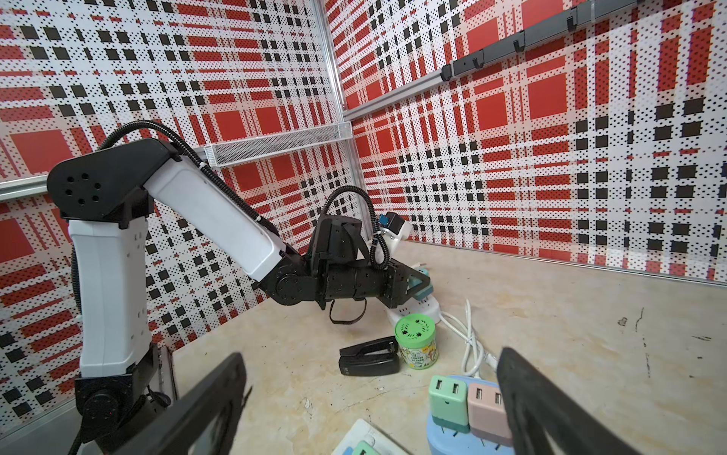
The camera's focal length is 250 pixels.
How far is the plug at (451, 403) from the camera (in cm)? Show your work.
Actual span: about 4.1 cm
Edges: (430, 405), (466, 403)
Apparent span = sqrt((466 - 430)^2 + (405 - 403)^2) = 36 px
Depth = focal length * actual span / apparent span = 250 * 4.1 / 36 = 28.5 cm
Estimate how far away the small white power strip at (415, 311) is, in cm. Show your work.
Actual span: about 10.0 cm
Edges: (388, 317), (439, 307)
Apparent span = sqrt((439 - 388)^2 + (317 - 307)^2) = 52 px
Depth = focal length * actual span / apparent span = 250 * 10.0 / 52 = 48.1 cm
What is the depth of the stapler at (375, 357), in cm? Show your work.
Actual span: about 9.8 cm
Edges: (339, 364), (396, 354)
Apparent span = sqrt((396 - 339)^2 + (364 - 354)^2) = 58 px
Depth = focal length * actual span / apparent span = 250 * 9.8 / 58 = 42.2 cm
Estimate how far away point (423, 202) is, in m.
0.871
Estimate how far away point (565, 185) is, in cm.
57.4
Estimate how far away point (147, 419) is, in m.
0.372
